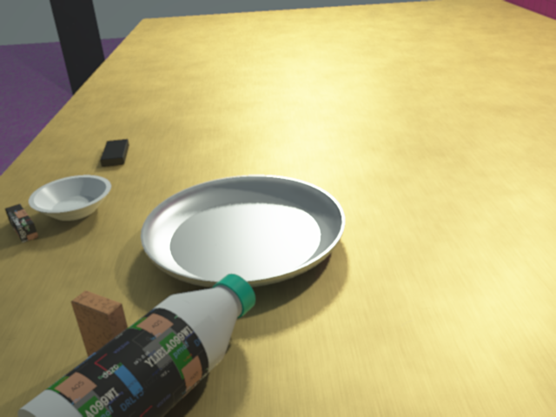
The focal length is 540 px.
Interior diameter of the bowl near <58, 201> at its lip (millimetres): 72
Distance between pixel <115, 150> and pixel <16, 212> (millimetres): 172
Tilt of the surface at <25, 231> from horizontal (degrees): 89
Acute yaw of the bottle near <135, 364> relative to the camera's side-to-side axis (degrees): 54
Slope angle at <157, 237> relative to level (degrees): 28
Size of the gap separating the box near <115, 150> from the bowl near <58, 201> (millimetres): 66
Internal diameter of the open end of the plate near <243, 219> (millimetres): 181
